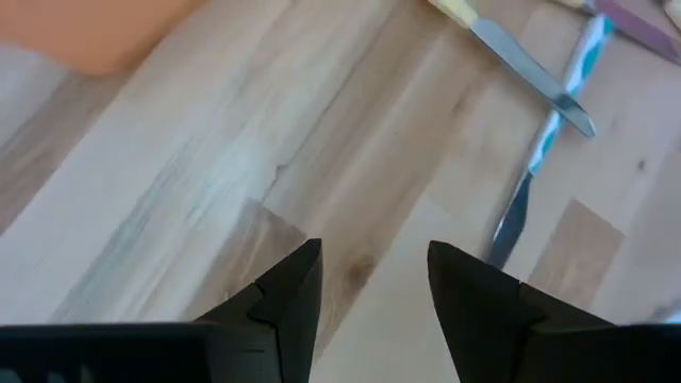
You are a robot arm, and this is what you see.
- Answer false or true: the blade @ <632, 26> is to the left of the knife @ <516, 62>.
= false
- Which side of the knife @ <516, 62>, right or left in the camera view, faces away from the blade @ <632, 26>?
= left
